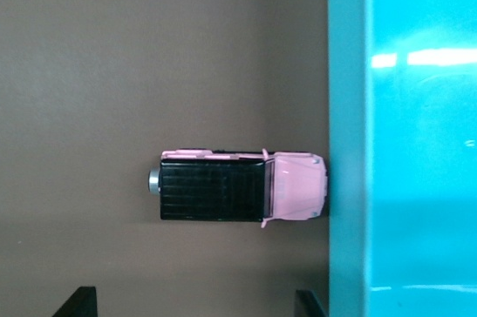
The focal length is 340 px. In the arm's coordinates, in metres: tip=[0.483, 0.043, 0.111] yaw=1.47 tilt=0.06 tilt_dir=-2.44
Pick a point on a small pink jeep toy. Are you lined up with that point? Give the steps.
Small pink jeep toy: at (202, 185)
Going straight down, the gripper lands at: (213, 235)
Offset right in the image ≈ -0.003 m
Offset up in the image ≈ 0.047 m
Image right, in the arm's axes = (cos(yaw), sin(yaw)) = (cos(1.47), sin(1.47)) = (0.101, 0.995)
Image up, in the arm's axes = (-sin(yaw), cos(yaw)) = (-0.995, 0.101)
Move = offset right · image right + offset up · image up = -0.003 · (0.101, 0.995) + 0.047 · (-0.995, 0.101) = (-0.047, 0.002) m
Target = tip + move = (0.483, 0.043) + (-0.047, 0.002) = (0.436, 0.045) m
Length of the move = √((-0.047)² + 0.002²) = 0.047 m
Lined up (within 0.02 m)? 0.047 ≥ 0.02, so no
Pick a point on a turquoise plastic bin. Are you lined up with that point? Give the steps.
Turquoise plastic bin: at (413, 27)
Going straight down, the gripper lands at: (213, 235)
Offset right in the image ≈ 0.158 m
Offset up in the image ≈ 0.163 m
Image right, in the arm's axes = (cos(yaw), sin(yaw)) = (cos(1.47), sin(1.47)) = (0.101, 0.995)
Image up, in the arm's axes = (-sin(yaw), cos(yaw)) = (-0.995, 0.101)
Move = offset right · image right + offset up · image up = 0.158 · (0.101, 0.995) + 0.163 · (-0.995, 0.101) = (-0.146, 0.174) m
Target = tip + move = (0.483, 0.043) + (-0.146, 0.174) = (0.337, 0.217) m
Length of the move = √((-0.146)² + 0.174²) = 0.227 m
Lined up (within 0.02 m)? 0.227 ≥ 0.02, so no
